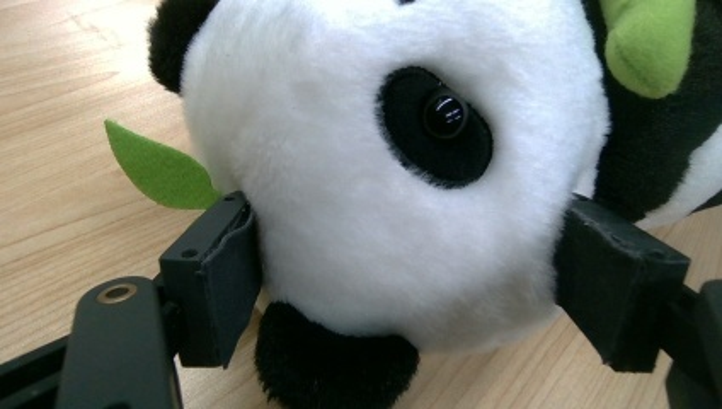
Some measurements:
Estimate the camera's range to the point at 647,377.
15.1 cm

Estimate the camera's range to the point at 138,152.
10.7 cm

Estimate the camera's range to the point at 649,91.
8.3 cm

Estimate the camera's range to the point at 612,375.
14.8 cm

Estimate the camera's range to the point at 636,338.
6.4 cm

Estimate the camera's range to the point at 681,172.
8.2 cm

